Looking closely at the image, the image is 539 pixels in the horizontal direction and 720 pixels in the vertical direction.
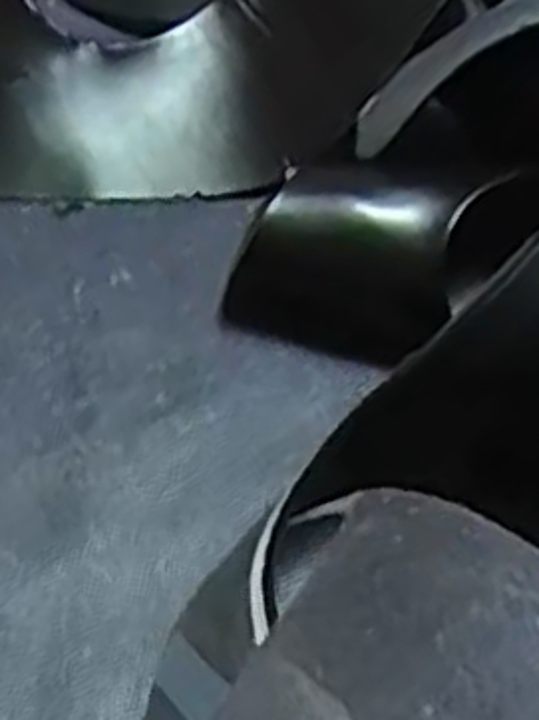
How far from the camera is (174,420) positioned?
1.284 ft

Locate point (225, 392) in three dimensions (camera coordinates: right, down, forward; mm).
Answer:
(-14, 11, 398)

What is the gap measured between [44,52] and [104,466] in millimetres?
159

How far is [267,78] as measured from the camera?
0.43 meters

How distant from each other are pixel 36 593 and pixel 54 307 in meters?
0.10

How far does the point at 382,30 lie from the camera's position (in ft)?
1.40

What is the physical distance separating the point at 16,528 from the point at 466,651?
0.727 feet

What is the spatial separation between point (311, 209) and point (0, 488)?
128 millimetres

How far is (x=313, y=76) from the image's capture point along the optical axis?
0.43 m

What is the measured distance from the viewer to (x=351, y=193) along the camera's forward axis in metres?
0.39

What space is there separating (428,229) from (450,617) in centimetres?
21.6

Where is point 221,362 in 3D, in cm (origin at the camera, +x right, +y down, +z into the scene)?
(-1.6, 0.1, 40.5)

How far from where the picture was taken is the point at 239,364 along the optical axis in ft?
1.33

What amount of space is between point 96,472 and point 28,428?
0.03 meters

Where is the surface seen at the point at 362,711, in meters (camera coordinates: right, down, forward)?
(0.013, 0.048, 0.167)

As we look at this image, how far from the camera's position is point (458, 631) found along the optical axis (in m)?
0.17

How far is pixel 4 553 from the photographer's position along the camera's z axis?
363 millimetres

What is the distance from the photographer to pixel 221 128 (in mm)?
438
